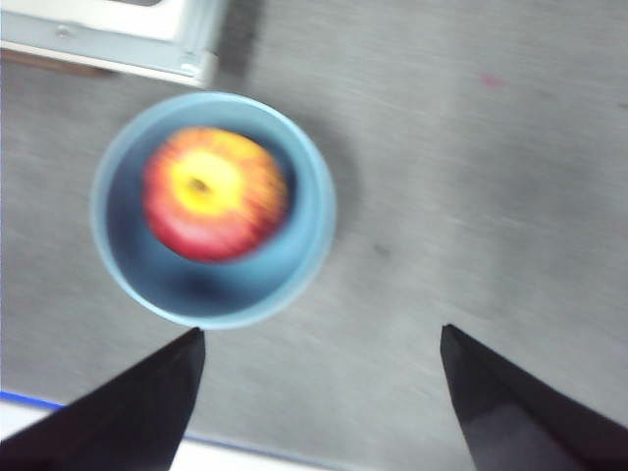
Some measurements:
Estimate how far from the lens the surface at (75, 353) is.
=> approximately 10.7 inches
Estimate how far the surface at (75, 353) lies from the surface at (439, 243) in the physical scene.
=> approximately 9.2 inches
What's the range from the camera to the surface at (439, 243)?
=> approximately 10.8 inches
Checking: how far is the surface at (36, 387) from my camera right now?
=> approximately 10.6 inches
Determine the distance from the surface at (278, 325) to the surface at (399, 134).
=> approximately 5.6 inches
